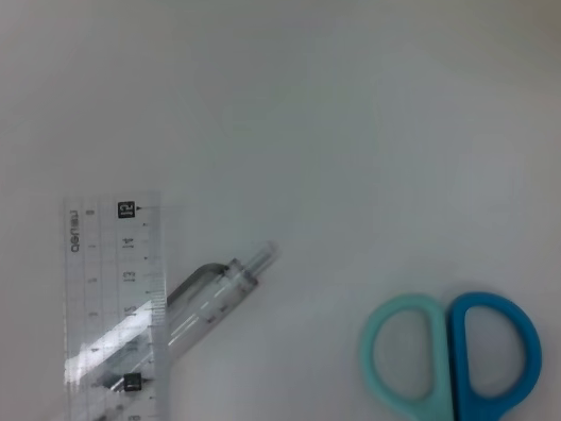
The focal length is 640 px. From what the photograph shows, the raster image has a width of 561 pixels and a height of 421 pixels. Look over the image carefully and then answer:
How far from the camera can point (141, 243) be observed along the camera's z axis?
0.20 metres

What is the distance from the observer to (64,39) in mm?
229

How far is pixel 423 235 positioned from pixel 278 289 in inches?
1.90

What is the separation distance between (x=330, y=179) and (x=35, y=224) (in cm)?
9.6

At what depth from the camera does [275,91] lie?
216 millimetres

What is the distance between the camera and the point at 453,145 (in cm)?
20.6

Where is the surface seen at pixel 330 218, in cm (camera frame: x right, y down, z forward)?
(1.6, 0.3, 20.3)

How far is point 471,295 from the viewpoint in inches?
7.45

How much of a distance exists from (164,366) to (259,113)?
0.09 meters

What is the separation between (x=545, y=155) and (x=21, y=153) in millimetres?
171

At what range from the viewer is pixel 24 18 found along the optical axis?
232mm

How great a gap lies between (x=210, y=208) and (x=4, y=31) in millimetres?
100

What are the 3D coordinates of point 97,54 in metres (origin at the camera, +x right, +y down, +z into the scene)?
(-0.063, -0.054, 0.226)

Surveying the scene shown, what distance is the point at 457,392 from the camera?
0.602 ft

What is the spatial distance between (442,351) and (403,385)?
15 mm

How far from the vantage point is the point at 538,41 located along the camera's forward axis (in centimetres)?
21.2

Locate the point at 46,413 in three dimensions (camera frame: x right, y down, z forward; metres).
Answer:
(-0.069, 0.060, 0.197)

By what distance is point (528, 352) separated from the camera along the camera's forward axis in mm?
186
